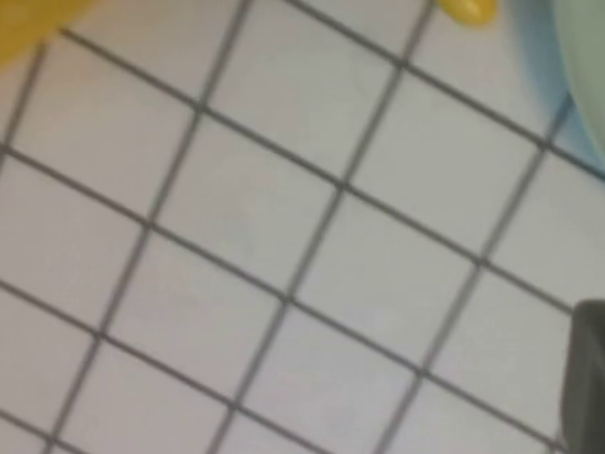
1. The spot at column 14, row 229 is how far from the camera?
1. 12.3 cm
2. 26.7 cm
2. 26.7 cm
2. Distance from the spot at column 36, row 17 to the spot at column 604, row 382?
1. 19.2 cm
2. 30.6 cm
1. 19.2 cm
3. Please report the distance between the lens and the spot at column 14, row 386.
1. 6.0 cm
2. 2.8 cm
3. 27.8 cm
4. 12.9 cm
3. 27.8 cm
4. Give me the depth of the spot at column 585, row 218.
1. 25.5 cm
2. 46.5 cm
1. 25.5 cm
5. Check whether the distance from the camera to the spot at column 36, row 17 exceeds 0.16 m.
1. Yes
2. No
1. Yes
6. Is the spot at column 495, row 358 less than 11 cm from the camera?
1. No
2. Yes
1. No
